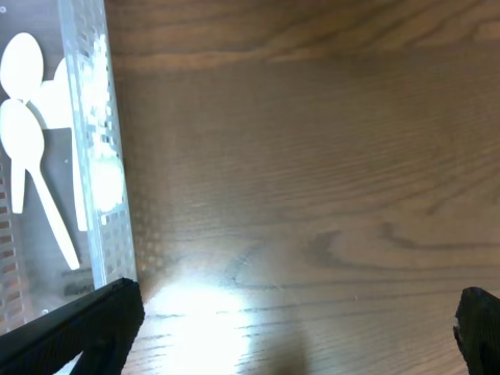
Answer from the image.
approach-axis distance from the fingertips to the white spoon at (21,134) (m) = 0.229
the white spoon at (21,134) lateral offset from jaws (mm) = 258 left
